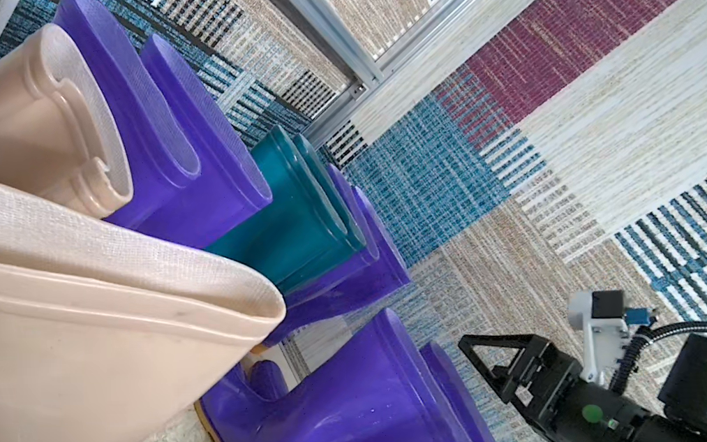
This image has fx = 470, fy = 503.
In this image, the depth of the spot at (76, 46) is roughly 288 mm.
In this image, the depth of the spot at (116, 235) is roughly 177 mm.
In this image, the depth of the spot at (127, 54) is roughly 330 mm.
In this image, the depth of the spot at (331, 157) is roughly 947 mm.
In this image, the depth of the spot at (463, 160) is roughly 858 mm.
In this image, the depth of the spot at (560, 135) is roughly 812 mm.
